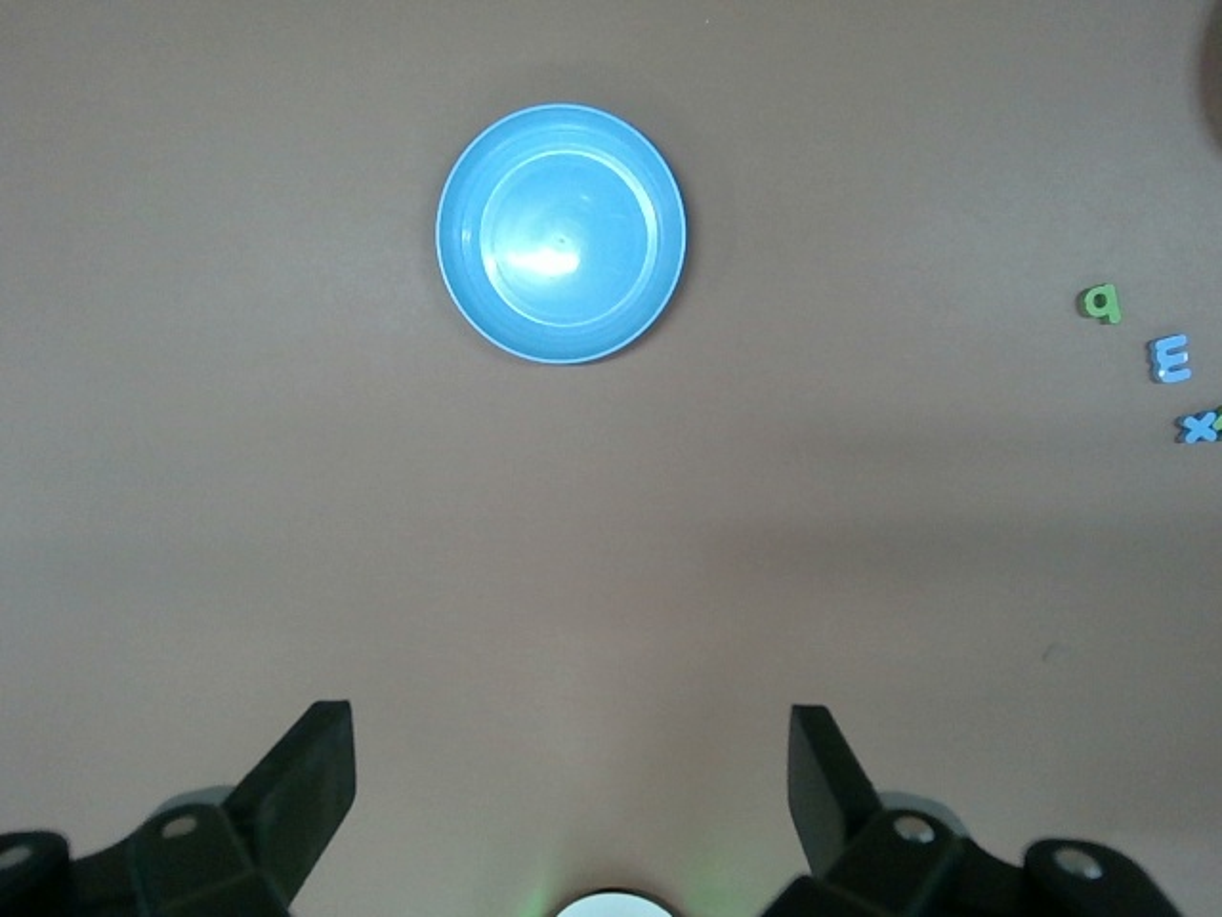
The blue plate is roughly 20 cm across.
Judging by eye, the blue plate is 60 cm from the camera.
